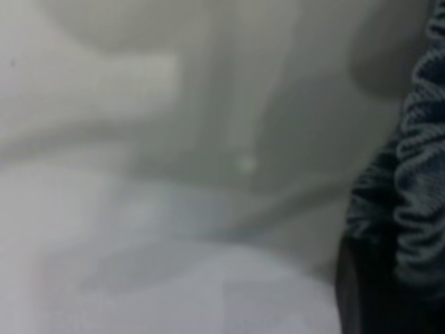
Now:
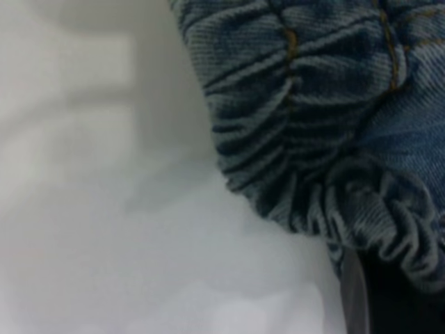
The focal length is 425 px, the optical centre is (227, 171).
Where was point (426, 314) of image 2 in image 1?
on the gripper
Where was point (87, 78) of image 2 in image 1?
out of view
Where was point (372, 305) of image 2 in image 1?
on the gripper
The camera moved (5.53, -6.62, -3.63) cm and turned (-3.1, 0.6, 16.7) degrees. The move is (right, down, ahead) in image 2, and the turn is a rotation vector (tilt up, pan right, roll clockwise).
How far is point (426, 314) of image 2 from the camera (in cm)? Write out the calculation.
Match in image 1: it moves with the camera, so can't triangulate
Depth by eye ≈ 9.1 cm
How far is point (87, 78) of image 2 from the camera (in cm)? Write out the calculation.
Match in image 1: out of view, so can't triangulate
Depth by eye ≈ 12.8 cm
